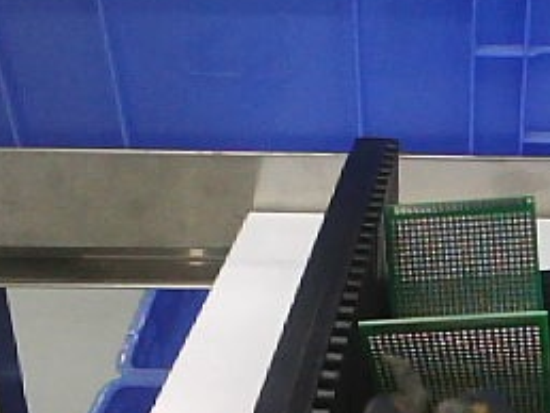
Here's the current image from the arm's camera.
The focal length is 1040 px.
Can you tell me which is farther away, the point at (316, 294) or the point at (158, 118)? -> point at (158, 118)
Can you measure the point at (148, 162) to the point at (58, 88) (centimetres)? Just the number. -> 6.4
Please give distance of the point at (316, 294) from the point at (195, 218). In centimetres, please. Just the number. -> 30.6
Length of the straight line joining the point at (71, 207) and the point at (158, 118) (centimetres)? Just the number. -> 8.0
How far away does the point at (195, 218) sit from the point where this was shot (centimetres)? Just the number. -> 64.3
What is the depth value of the point at (71, 207) (centimetres)? Just the number. -> 65.2
